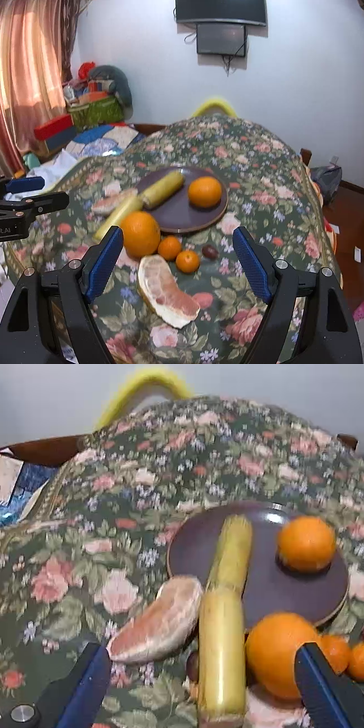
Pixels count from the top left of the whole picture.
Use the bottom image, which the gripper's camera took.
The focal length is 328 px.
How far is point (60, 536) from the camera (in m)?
0.34
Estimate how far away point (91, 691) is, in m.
0.10
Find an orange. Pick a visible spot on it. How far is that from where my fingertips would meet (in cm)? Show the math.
Where the fingertips would meet: pixel (203, 649), depth ≈ 13.1 cm
Orange: pixel (305, 543), depth ≈ 32.2 cm
Forward = object depth − fingertip depth = 32.2 − 13.1 = 19.1 cm
Right of the fingertips ≈ 10.3 cm
Down from the fingertips ≈ -5.5 cm
Distance = √(forward² + right² + down²) = √(19.1² + 10.3² + (-5.5)²) = 22.4 cm
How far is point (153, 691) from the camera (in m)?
0.24
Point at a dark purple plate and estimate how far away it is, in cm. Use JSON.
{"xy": [297, 588], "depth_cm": 33.1}
